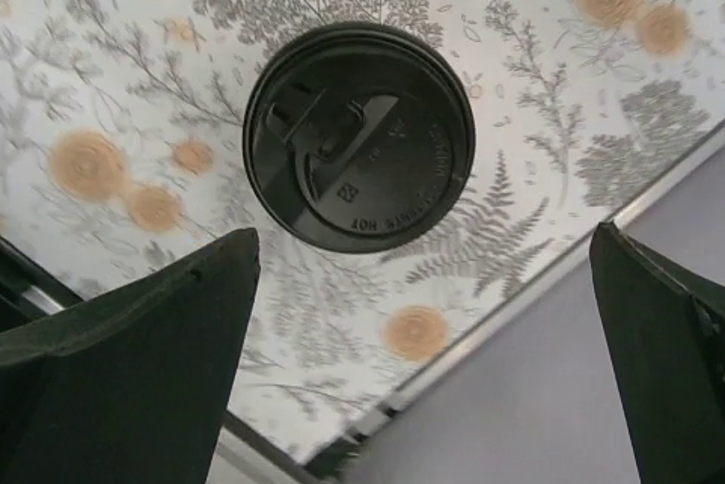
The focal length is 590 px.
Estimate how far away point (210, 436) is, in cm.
11.7
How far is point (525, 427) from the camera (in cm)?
34.8
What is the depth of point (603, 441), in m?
0.307
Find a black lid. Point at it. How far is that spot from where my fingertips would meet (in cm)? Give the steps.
Where the fingertips would meet: pixel (424, 241), depth ≈ 14.9 cm
Black lid: pixel (360, 136), depth ≈ 21.6 cm
Forward = object depth − fingertip depth = 21.6 − 14.9 = 6.7 cm
Right of the fingertips ≈ -2.4 cm
Down from the fingertips ≈ -2.9 cm
Distance = √(forward² + right² + down²) = √(6.7² + (-2.4)² + (-2.9)²) = 7.7 cm
